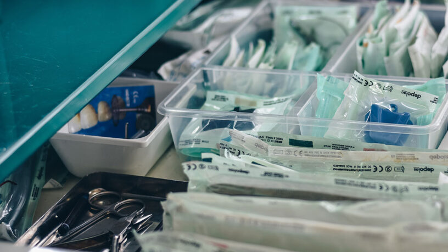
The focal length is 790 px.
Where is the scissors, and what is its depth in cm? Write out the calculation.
Pixel: (106, 211)
Edge pixels: (50, 242), (141, 201)
Size in pixels = sqrt((141 - 50)^2 + (242 - 201)^2) = 100 px
Actual size: about 8.6 cm
Depth = focal length * actual size / size in pixels = 790 * 8.6 / 100 = 67.9 cm
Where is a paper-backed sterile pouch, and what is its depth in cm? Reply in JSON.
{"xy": [320, 188], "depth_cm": 57.6}
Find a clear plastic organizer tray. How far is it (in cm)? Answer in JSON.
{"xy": [284, 121], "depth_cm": 70.1}
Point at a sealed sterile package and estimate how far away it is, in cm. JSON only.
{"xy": [328, 208], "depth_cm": 54.6}
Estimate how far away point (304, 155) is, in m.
0.65
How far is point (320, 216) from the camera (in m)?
0.55
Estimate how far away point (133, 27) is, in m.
0.72
